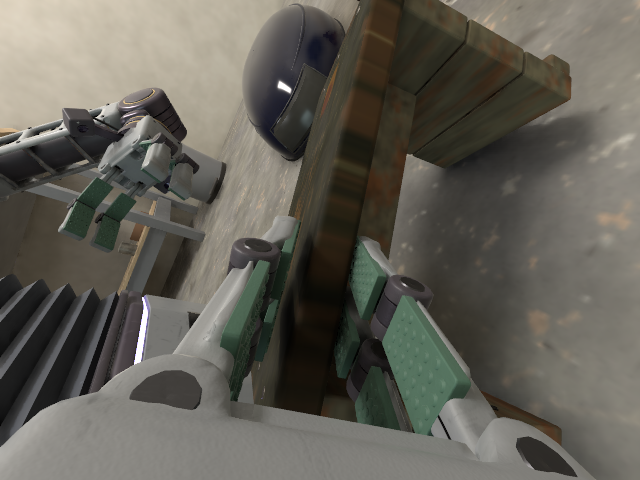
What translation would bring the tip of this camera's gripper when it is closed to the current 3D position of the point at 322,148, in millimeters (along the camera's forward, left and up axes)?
(43, -4, 81)

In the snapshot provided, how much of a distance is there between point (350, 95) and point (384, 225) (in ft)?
0.323

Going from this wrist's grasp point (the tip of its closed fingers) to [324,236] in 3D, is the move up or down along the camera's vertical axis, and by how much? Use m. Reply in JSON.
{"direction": "up", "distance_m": 0.024}

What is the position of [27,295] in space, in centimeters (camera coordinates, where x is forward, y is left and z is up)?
(27.6, 30.7, -5.8)

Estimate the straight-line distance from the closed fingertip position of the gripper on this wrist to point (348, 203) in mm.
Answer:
43

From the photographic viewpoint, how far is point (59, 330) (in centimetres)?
26.8

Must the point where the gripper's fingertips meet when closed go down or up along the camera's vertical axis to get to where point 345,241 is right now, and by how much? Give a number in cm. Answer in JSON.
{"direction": "up", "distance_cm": 2.2}

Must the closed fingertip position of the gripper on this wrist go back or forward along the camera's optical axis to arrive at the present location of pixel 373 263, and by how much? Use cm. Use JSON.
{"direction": "back", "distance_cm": 2.2}

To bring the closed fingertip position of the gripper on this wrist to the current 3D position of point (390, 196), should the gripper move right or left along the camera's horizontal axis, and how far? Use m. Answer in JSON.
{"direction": "right", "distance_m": 0.058}

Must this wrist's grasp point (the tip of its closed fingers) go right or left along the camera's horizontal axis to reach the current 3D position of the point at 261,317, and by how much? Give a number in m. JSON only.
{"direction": "left", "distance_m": 0.022}

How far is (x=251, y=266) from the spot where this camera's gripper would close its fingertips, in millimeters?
57

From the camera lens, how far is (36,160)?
39.3cm

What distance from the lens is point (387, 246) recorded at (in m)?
0.202

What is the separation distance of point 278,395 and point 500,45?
0.263 metres

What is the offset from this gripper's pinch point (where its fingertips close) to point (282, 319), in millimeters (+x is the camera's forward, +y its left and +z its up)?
(12, 18, -20)

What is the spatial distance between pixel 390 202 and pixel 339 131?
9.1cm

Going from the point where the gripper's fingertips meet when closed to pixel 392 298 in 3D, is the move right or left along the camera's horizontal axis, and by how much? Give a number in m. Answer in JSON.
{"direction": "right", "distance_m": 0.027}

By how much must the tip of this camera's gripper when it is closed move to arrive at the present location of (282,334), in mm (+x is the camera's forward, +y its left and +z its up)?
(2, 16, -24)

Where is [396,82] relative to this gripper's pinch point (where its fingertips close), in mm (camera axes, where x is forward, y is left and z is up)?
(96, -67, 156)

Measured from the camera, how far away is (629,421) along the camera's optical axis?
16.7cm
